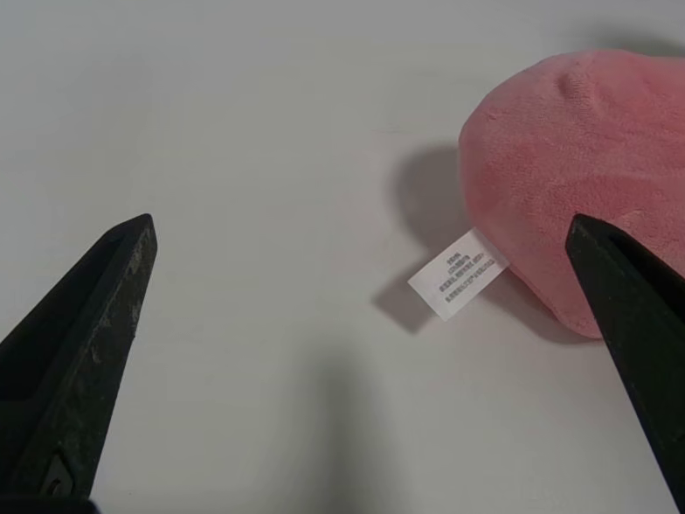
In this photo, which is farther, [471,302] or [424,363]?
[471,302]

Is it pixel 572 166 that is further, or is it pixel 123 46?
pixel 123 46

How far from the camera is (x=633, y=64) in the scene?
20.4 centimetres

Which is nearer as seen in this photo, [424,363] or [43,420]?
[43,420]

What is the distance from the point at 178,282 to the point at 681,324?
0.576 feet

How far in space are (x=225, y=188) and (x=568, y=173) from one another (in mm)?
149

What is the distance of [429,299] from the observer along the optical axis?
20.6cm

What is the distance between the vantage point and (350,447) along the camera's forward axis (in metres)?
0.182

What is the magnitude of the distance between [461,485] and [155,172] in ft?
0.627

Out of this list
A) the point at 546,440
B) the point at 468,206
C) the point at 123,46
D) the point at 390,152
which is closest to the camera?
the point at 546,440

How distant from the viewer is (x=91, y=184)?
0.257 m

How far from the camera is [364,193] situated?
0.269 metres

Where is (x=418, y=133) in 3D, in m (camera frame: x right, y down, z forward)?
(0.041, -0.068, 0.309)

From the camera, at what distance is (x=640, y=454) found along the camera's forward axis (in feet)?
0.623

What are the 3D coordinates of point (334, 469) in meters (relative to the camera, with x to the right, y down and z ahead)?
(-0.003, 0.066, 0.176)

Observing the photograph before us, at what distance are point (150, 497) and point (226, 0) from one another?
362mm

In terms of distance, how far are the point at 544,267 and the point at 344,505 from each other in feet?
0.339

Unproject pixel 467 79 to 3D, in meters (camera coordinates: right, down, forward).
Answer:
(0.079, -0.112, 0.356)

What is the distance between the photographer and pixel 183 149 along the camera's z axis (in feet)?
0.924

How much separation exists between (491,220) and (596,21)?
12.67 inches

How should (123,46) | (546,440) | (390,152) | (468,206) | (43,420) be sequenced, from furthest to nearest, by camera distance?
(123,46) → (390,152) → (468,206) → (546,440) → (43,420)

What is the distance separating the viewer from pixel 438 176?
11.19 inches

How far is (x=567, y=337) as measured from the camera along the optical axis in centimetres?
22.1
